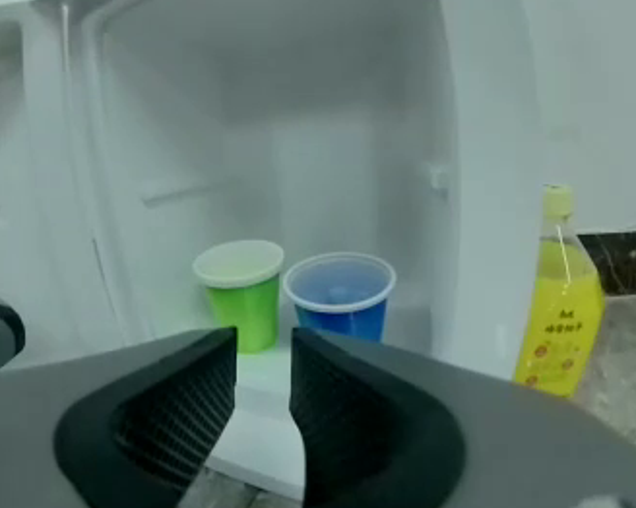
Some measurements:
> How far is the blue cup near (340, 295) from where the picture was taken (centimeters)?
23 centimeters
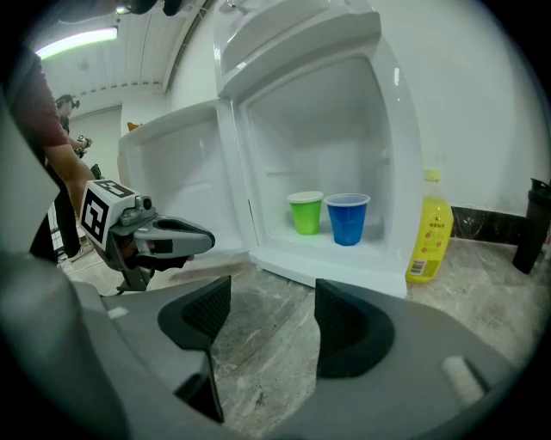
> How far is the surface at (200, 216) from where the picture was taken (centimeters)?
29 centimeters
